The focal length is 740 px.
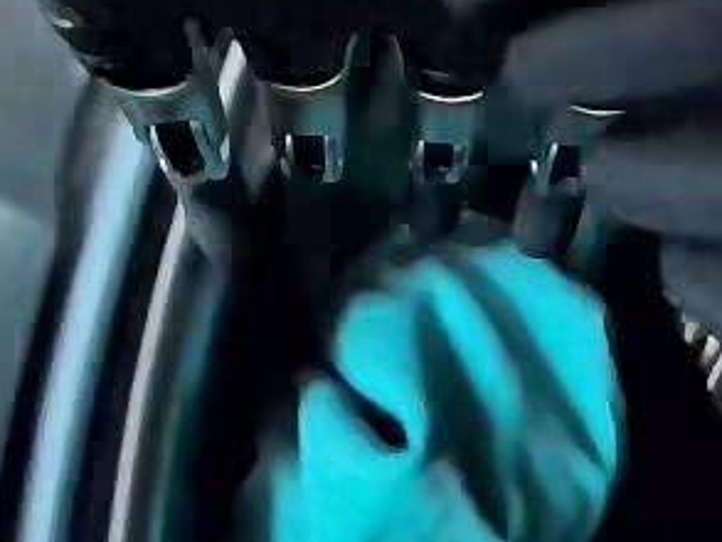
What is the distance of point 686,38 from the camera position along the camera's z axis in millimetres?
53

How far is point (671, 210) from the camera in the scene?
6.1 cm

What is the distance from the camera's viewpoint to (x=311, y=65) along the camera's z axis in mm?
126

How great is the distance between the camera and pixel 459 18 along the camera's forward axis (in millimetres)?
76

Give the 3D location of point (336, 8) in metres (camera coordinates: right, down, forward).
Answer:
(-0.003, -0.030, 0.088)

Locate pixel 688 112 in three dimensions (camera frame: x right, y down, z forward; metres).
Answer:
(0.026, -0.013, 0.057)

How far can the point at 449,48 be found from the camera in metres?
0.097

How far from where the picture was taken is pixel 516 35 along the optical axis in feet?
0.220

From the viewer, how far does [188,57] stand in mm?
114

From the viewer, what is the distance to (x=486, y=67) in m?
0.105
